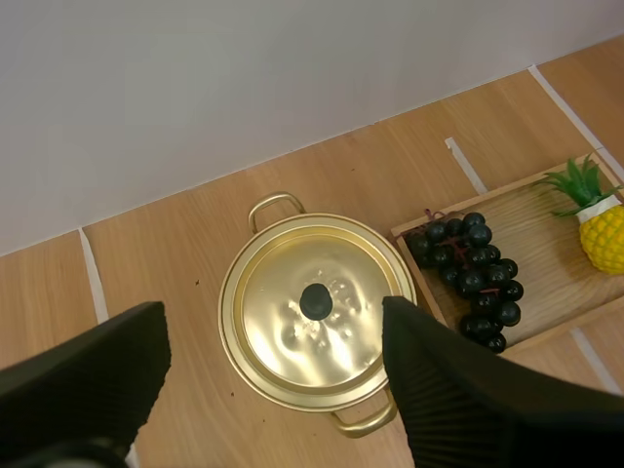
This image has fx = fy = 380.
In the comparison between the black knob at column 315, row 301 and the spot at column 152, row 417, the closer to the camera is the black knob at column 315, row 301.
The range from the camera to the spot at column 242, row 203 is 17.8 inches.
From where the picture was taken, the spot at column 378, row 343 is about 12.5 inches away.
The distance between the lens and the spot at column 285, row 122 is 16.7 inches.
